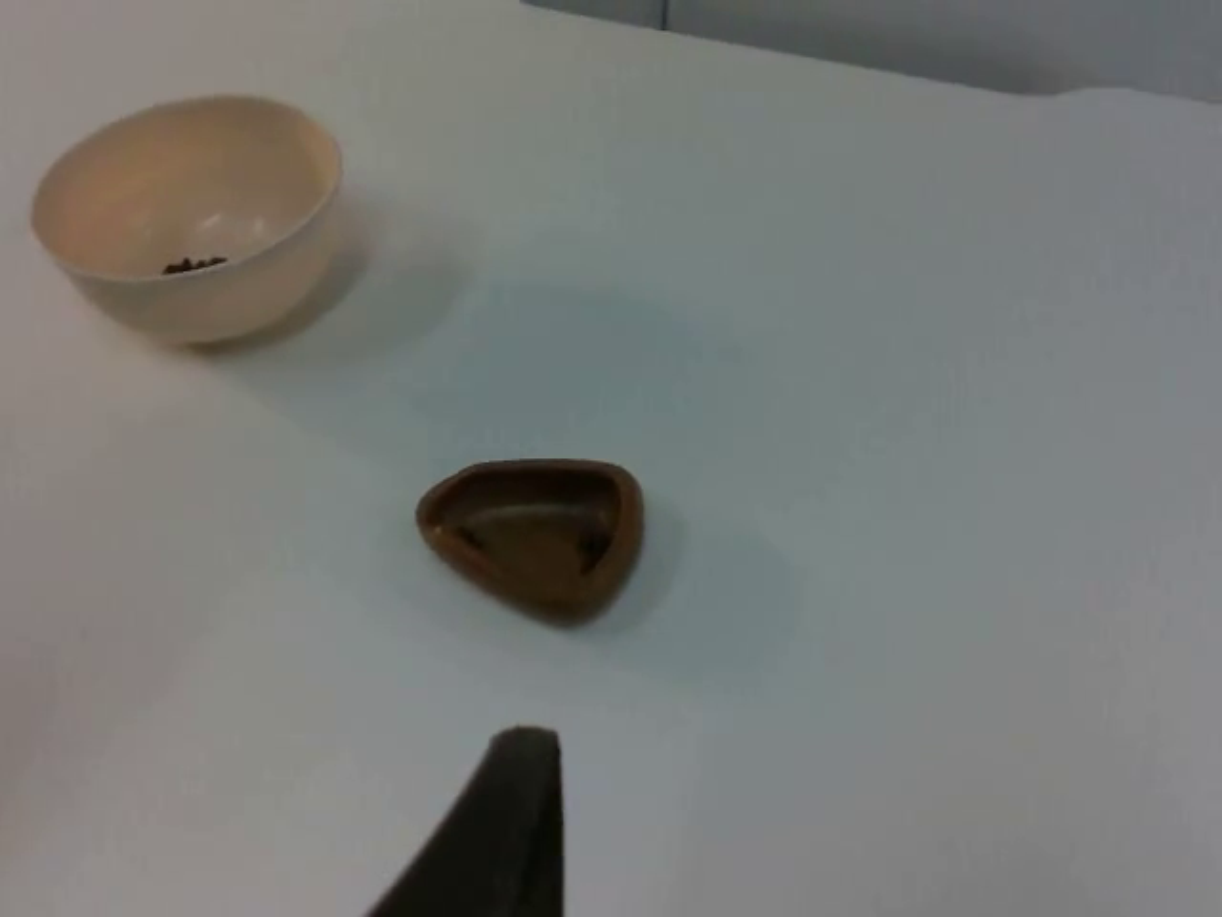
Query: Which is nearer in depth, the bowl or the cup?
Result: cup
Query: How wide should I open the fingers to get around the cup in cm? Digits only.
Result: 8.9
